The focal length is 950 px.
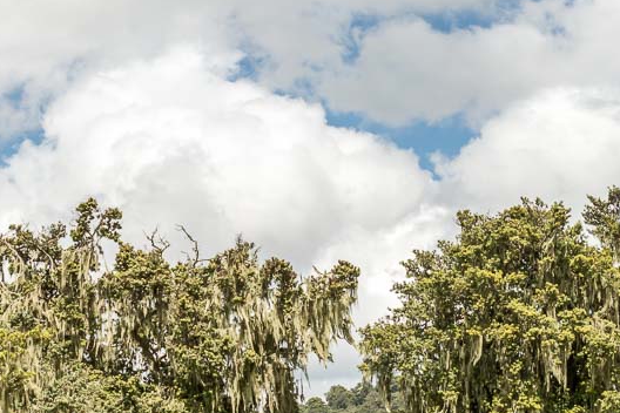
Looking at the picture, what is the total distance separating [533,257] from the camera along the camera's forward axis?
2957cm

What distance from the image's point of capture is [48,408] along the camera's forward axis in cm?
2082

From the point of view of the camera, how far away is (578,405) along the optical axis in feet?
89.8

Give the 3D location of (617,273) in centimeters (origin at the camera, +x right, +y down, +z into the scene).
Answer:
(885, 203, 2878)

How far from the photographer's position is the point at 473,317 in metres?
28.8

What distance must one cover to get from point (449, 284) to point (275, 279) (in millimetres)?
6692

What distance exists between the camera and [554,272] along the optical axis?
1151 inches

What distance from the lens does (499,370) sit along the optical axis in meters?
28.6

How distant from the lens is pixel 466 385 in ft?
93.0

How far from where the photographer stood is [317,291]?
24688 mm

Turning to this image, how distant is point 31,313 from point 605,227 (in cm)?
1938

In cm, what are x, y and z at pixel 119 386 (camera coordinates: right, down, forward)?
(-472, 446, 2303)

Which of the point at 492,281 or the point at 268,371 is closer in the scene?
the point at 268,371

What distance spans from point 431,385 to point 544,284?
4.45m

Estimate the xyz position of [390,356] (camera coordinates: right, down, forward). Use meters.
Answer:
(2.45, 4.63, 29.45)

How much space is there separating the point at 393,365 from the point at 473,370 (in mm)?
2407

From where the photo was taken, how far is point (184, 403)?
75.2 ft

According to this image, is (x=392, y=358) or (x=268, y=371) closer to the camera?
(x=268, y=371)

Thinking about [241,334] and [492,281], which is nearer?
[241,334]

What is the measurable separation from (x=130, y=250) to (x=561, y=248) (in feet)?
42.2

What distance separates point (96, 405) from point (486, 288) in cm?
1249
